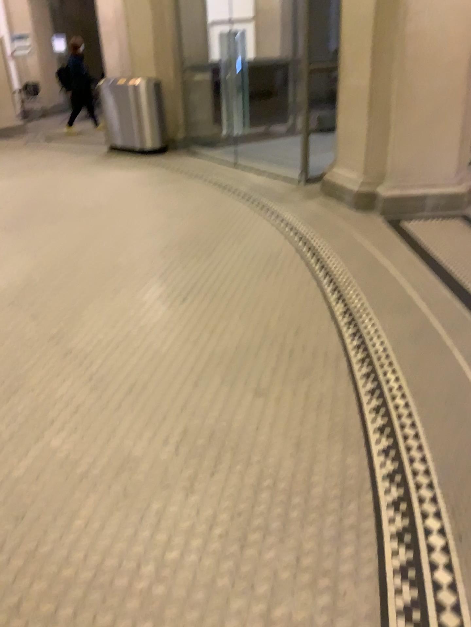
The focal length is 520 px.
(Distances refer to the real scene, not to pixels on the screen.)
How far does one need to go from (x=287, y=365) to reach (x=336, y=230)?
1.98m

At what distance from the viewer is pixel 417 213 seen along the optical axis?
4379mm

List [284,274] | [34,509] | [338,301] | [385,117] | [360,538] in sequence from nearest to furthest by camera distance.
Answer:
[360,538]
[34,509]
[338,301]
[284,274]
[385,117]

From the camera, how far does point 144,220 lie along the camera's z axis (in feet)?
15.0

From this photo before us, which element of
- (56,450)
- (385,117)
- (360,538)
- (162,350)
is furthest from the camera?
(385,117)

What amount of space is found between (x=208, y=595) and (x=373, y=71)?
410 cm

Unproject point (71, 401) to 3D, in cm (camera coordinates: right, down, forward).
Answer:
(-70, 41, 224)

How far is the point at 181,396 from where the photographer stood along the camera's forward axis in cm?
223

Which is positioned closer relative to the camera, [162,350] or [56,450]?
[56,450]

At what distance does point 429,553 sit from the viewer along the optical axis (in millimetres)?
1501

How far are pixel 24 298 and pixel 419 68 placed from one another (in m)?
3.37

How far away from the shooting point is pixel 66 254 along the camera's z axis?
3.86 meters

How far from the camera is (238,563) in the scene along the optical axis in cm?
149

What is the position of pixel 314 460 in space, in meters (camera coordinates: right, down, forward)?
(0.28, 0.55, 1.86)

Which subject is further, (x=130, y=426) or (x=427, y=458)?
(x=130, y=426)

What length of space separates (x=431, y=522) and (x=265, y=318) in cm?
143

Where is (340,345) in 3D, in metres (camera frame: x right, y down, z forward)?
(0.52, 0.19, 2.56)

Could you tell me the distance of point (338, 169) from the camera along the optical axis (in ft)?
16.3

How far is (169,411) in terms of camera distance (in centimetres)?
214

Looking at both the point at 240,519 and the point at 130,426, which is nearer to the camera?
the point at 240,519

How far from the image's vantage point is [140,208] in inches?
194

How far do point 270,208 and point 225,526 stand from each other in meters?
3.49

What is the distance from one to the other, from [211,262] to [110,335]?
1103 mm
